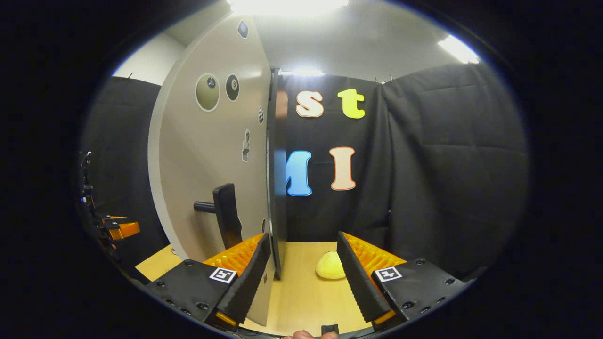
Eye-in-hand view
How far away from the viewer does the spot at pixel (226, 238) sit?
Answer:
~12.9 cm
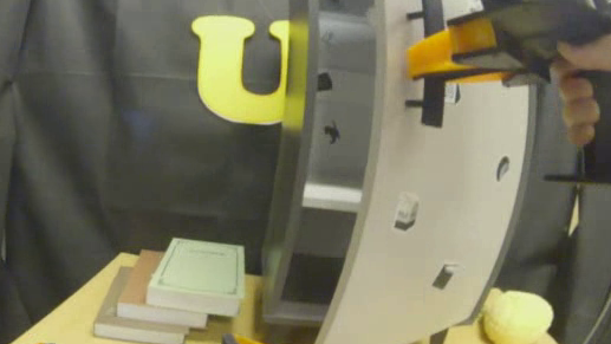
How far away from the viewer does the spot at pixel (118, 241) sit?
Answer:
~95.7 cm
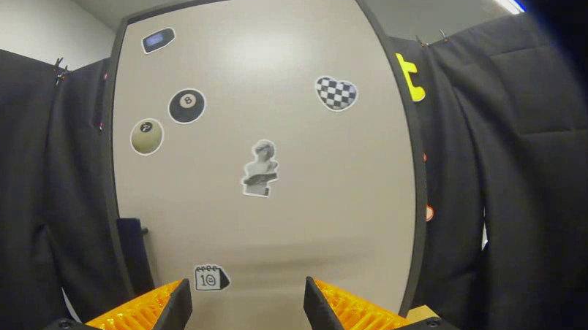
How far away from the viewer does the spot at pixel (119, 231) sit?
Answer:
~18.4 cm
